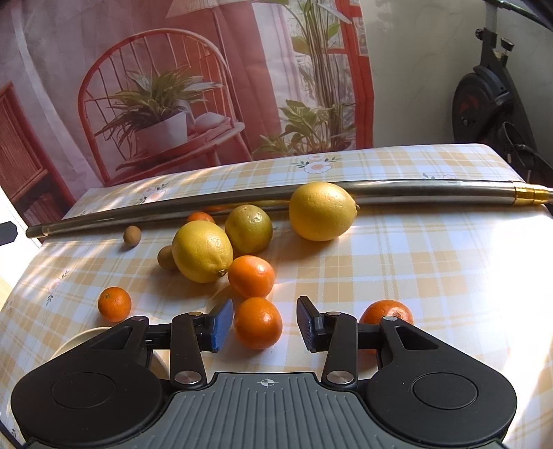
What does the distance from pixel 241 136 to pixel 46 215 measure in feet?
2.091

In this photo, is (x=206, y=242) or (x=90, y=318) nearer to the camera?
(x=206, y=242)

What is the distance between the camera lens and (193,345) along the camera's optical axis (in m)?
0.073

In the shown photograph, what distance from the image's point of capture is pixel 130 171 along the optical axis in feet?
2.056

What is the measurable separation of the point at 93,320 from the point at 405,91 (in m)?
1.410

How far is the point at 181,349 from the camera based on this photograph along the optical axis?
7.1cm

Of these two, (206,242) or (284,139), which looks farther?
(284,139)

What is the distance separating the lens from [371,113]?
2.631ft

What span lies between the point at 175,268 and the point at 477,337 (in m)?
0.294

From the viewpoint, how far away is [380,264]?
0.698 ft

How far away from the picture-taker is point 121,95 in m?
0.492

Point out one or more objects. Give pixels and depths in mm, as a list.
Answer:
- mandarin [258, 323]: 172 mm

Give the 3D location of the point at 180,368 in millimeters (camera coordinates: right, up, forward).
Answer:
(-23, -34, 61)

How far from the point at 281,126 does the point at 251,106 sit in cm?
12.1

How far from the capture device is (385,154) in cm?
34.4

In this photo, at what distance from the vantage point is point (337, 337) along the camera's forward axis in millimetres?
79

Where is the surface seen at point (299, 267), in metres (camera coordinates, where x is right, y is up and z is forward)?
(0.031, -0.024, 0.233)

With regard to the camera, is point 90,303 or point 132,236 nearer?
point 90,303
